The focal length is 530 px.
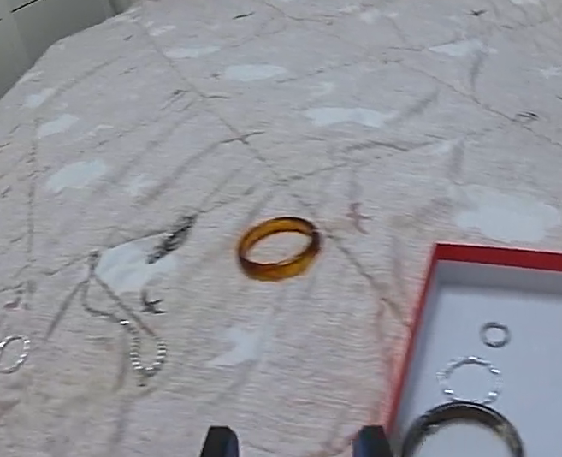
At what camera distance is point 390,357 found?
35.2 centimetres

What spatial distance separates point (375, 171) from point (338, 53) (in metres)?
0.425

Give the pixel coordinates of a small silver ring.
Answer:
[13,353]

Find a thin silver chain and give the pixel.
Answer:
(139, 335)

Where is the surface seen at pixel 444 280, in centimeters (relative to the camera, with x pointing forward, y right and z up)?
(39.4, 12.7, -3.8)

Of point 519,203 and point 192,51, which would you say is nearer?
point 519,203

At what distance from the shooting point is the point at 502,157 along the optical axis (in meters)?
0.531

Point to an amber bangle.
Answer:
(279,248)

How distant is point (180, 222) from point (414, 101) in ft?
1.161

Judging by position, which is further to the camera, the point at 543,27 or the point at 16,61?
the point at 16,61

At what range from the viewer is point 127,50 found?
116.0 cm

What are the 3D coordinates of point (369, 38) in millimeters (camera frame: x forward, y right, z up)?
(938, 163, 363)

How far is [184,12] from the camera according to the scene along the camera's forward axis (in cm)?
132.8

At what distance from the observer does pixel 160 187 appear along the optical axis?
1.961 feet

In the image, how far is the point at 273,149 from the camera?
0.627 metres

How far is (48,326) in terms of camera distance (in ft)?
1.463

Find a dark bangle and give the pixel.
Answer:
[463,453]

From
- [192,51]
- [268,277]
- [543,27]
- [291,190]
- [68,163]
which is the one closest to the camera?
[268,277]

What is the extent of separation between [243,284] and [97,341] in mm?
134

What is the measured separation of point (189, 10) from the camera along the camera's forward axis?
1333 mm

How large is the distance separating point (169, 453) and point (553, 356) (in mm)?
273
